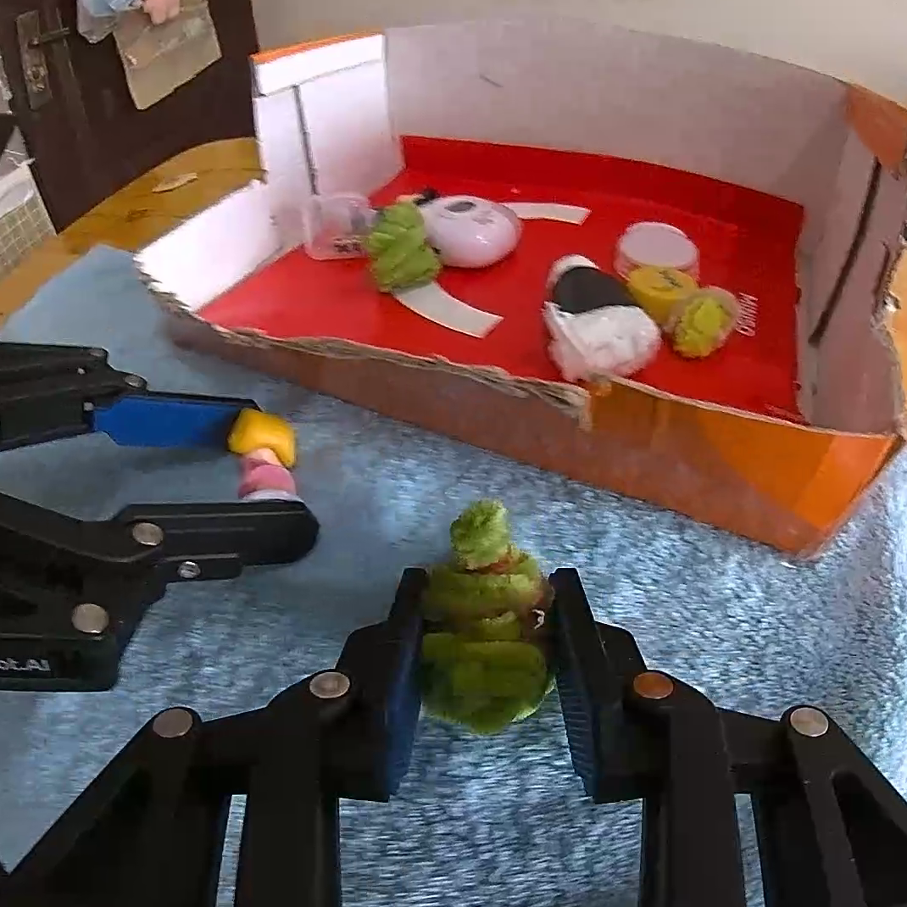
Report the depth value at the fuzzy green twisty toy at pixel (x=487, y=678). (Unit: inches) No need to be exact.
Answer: 4 inches or so.
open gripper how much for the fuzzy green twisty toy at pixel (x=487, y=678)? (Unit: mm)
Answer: About 24 millimeters.
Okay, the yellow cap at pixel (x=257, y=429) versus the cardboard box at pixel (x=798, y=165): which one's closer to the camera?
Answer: The yellow cap, I think.
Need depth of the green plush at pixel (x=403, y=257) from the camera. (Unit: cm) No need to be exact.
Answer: 20 centimeters or so.
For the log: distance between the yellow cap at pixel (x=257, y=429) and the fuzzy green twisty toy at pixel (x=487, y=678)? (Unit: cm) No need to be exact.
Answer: Estimated: 10 centimeters.
